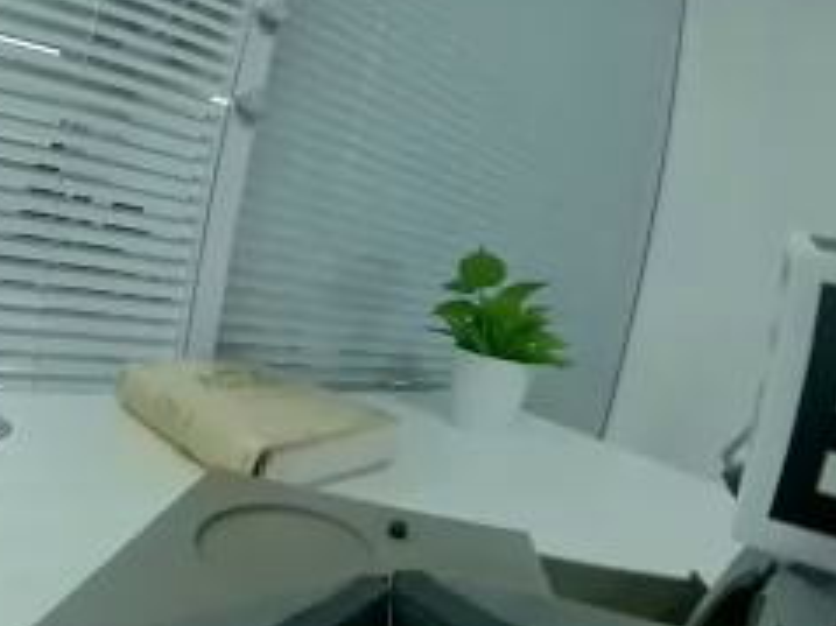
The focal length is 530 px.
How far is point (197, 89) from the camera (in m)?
0.497
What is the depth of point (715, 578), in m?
0.341
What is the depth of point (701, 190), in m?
1.203
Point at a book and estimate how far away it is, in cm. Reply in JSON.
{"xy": [243, 421], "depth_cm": 37.8}
